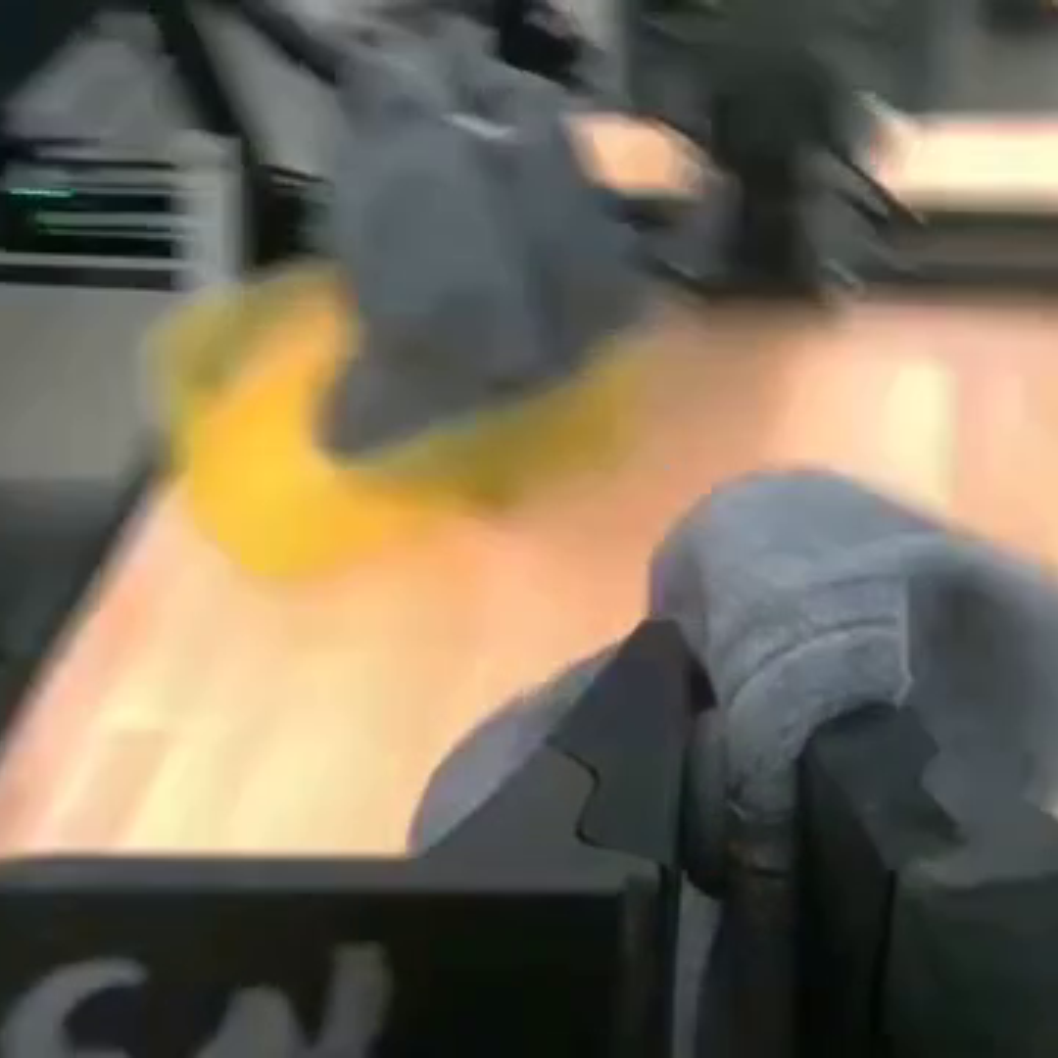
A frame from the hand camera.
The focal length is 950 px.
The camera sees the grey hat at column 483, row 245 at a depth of 48.3 cm.
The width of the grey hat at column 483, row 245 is 16.0 cm.
